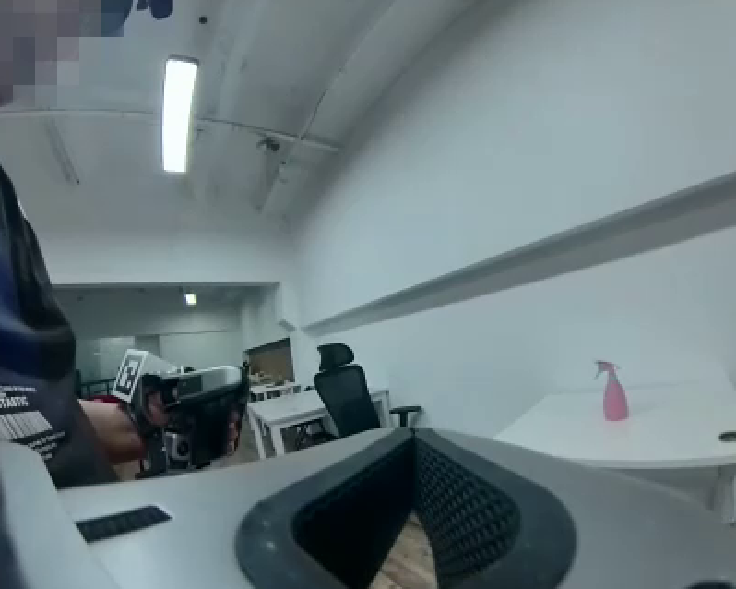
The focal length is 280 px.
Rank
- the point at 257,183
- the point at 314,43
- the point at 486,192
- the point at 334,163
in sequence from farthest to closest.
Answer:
1. the point at 257,183
2. the point at 334,163
3. the point at 314,43
4. the point at 486,192

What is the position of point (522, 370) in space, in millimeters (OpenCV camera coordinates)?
(807, 406, 1292)

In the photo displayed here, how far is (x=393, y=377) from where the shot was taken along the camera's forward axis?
7.326 feet

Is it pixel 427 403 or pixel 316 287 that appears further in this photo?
pixel 316 287

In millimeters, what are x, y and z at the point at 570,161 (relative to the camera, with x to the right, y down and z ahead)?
(837, -572, 914)

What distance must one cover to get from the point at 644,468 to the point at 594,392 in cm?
65.3

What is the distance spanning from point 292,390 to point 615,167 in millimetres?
3899

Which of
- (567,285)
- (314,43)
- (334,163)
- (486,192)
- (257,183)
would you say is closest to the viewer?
(567,285)

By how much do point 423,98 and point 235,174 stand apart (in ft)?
7.941

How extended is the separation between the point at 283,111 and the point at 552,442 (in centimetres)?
305.9

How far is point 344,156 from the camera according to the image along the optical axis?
258.9 centimetres

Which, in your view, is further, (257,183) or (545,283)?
(257,183)

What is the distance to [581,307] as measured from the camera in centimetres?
103.7

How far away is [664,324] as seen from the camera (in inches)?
28.62

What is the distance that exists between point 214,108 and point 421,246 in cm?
213.0

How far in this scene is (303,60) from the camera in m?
1.837

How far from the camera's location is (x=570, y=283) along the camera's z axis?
1082 millimetres

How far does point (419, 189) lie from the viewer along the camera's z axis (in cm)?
170.5

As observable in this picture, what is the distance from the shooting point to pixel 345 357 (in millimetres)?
2091

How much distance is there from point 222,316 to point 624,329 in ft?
19.864

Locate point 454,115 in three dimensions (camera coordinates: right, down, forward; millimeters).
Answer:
(490, -1082, 1442)

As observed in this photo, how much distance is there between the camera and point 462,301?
5.382ft

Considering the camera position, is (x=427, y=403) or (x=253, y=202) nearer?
(x=427, y=403)
